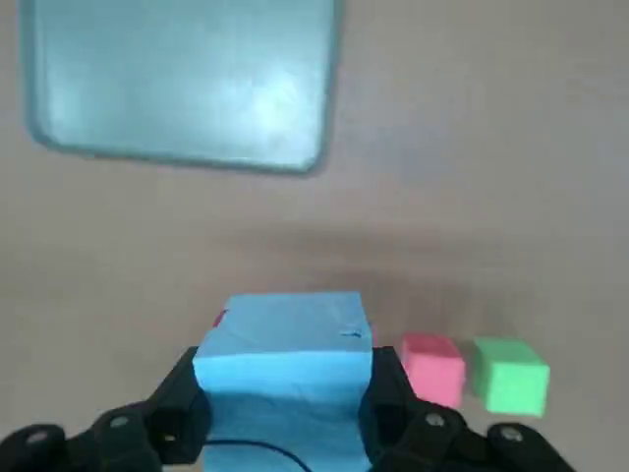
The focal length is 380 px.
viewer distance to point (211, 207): 0.453 m
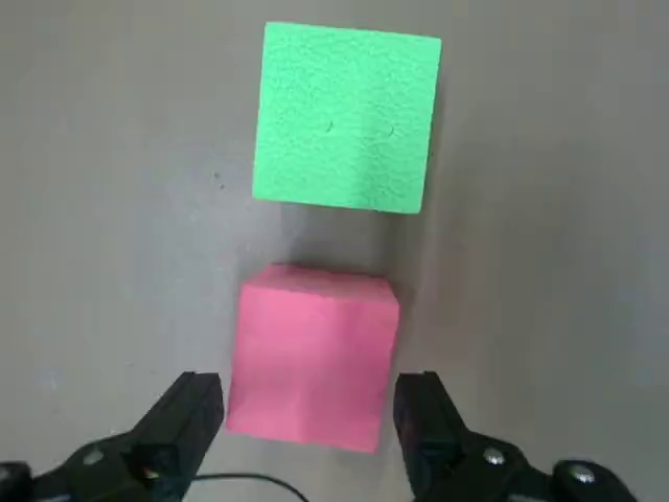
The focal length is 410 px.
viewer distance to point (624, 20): 0.190 m
